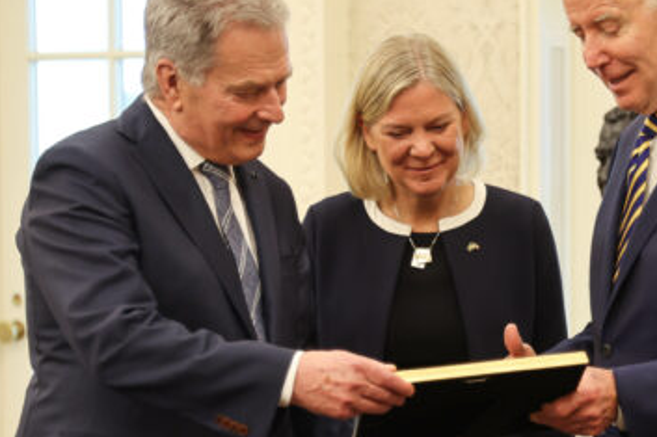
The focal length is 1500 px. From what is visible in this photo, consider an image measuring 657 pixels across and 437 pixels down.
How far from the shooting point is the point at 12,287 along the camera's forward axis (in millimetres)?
5160

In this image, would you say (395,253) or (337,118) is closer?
(395,253)

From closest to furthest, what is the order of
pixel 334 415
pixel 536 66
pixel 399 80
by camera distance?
pixel 334 415 < pixel 399 80 < pixel 536 66

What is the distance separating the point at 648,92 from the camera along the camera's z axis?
2.22 meters

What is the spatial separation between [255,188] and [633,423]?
2.20ft

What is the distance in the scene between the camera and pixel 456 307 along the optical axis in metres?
2.50

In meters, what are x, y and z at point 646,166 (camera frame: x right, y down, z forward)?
(0.48, -0.08, 2.24)

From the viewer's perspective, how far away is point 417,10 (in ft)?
13.9

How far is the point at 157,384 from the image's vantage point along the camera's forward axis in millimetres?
1987

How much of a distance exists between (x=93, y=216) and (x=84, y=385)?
9.1 inches

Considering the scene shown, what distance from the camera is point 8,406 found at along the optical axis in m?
5.15

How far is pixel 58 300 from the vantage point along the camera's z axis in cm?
203

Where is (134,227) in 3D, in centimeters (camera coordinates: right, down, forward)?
(-27, 1, 209)

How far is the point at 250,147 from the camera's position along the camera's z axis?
87.1 inches

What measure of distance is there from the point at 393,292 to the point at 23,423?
2.22 feet

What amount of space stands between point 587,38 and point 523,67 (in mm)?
1800

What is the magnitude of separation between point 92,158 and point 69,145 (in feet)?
0.14

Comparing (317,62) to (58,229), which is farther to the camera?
(317,62)

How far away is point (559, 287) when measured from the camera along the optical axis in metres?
2.61

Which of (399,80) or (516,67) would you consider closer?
(399,80)

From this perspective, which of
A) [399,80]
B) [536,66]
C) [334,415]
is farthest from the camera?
[536,66]

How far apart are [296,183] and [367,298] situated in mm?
1807

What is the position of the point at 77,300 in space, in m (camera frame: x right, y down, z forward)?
(-0.33, 0.11, 2.00)
